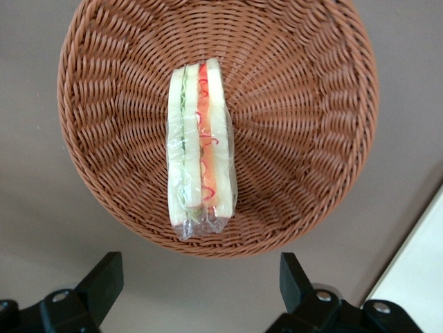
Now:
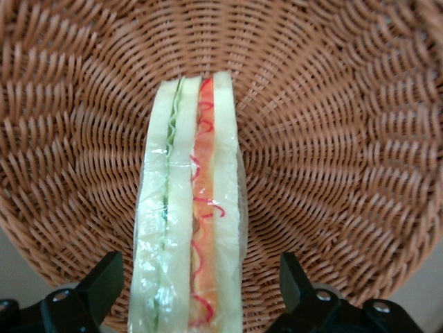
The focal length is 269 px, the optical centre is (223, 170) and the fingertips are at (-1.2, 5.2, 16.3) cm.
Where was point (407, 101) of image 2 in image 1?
[336, 64]
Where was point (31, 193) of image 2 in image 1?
[96, 154]
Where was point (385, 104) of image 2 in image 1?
[325, 68]
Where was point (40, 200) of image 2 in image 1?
[101, 159]
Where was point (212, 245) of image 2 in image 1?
[212, 158]
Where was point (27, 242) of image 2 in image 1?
[97, 185]
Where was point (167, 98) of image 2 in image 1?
[178, 80]
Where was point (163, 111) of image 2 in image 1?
[176, 88]
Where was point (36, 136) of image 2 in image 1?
[96, 116]
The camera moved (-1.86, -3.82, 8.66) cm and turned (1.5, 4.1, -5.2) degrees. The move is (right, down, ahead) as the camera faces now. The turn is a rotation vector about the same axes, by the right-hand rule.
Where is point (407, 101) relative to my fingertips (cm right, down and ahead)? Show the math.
Same point in image 1: (336, 64)
Lens distortion: small
Without the rotation = (336, 64) rotated by (-1.5, -4.1, 5.2) degrees = (321, 84)
Disparity in x = 321 - 407 = -86 px
Pixels from centre = 321 - 223 = 98 px
Depth = (focal length * move right - pixels from centre * move ahead) / disparity = (269 * (-1.86) - 98 * 8.66) / (-86) = (-500.34 - 848.68) / (-86) = -1349.02 / (-86) = 15.7 cm
Right of the camera = (x - centre x) * depth / focal length = (407 - 223) * 15.7 / 269 = 10.7 cm
Down from the camera = (y - centre y) * depth / focal length = (101 - 170) * 15.7 / 269 = -4.0 cm
Offset = (right, down, depth) - fingertips = (10.7, -4.0, 15.7) - (-1.2, 5.2, 16.3) = (11.9, -9.2, -0.6) cm
Between the fingers? no
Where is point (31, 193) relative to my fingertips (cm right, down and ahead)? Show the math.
Same point in image 1: (96, 154)
Lens distortion: small
Without the rotation = (96, 154) rotated by (-1.5, -4.1, 5.2) degrees = (74, 148)
Disparity in y = 148 - 193 = -45 px
Pixels from centre = 148 - 170 = -22 px
Depth = (focal length * move down - pixels from centre * move ahead) / disparity = (269 * (-3.82) - (-22) * 8.66) / (-45) = (-1027.58 - (-190.52)) / (-45) = -837.06 / (-45) = 18.6 cm
Right of the camera = (x - centre x) * depth / focal length = (31 - 223) * 18.6 / 269 = -13.3 cm
Down from the camera = (y - centre y) * depth / focal length = (193 - 170) * 18.6 / 269 = 1.6 cm
Offset = (right, down, depth) - fingertips = (-13.3, 1.6, 18.6) - (-1.2, 5.2, 16.3) = (-12.1, -3.6, 2.3) cm
Between the fingers? no
